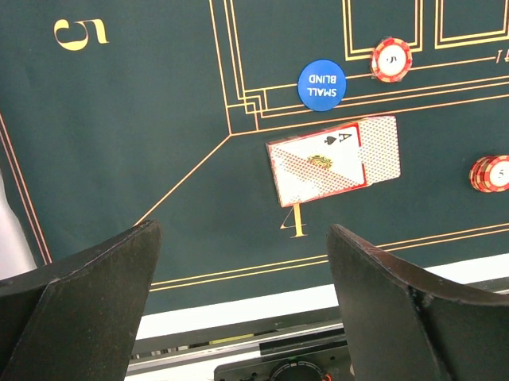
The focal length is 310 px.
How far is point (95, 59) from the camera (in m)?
0.285
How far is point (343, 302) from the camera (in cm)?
12.2
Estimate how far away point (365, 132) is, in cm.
30.5
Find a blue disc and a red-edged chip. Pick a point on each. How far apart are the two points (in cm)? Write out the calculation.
Blue disc: pixel (322, 79), depth ~ 30.5 cm
Red-edged chip: pixel (391, 59), depth ~ 30.2 cm
Difference in the image plane ~ 7.0 cm
Depth difference = 30.5 - 30.2 = 0.3 cm
Total distance = sqrt(difference in the image plane**2 + depth difference**2) = sqrt(7.0**2 + 0.3**2) = 7.0 cm
